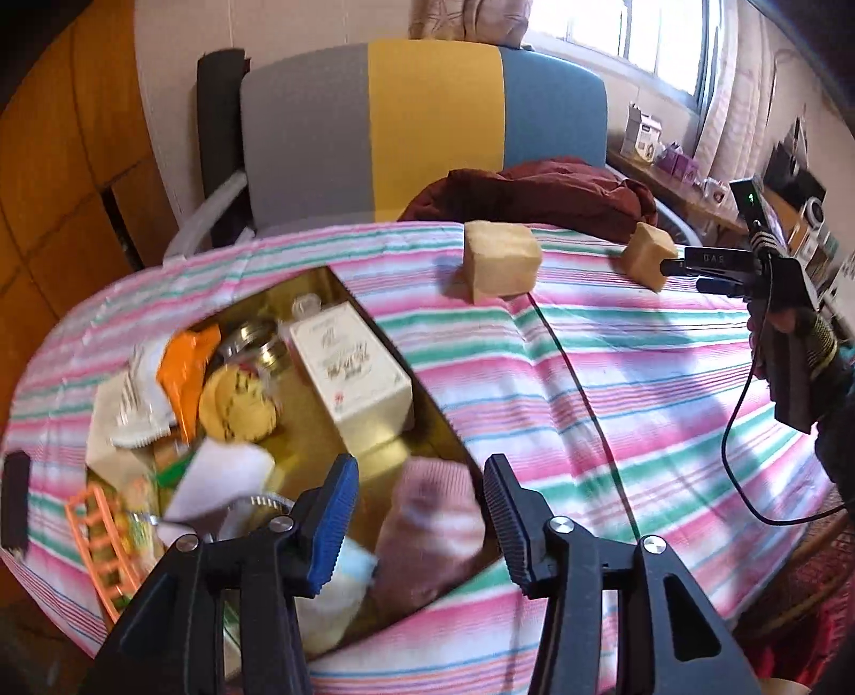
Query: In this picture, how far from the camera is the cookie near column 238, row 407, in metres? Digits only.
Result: 0.188
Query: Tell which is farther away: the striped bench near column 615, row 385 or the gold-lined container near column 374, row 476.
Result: striped bench
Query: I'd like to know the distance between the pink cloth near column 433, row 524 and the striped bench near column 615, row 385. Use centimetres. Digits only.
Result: 21.2
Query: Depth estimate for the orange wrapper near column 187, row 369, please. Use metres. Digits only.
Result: 0.198
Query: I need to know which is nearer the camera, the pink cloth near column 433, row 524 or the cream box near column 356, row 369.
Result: pink cloth
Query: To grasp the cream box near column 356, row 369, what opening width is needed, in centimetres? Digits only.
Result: 5.3
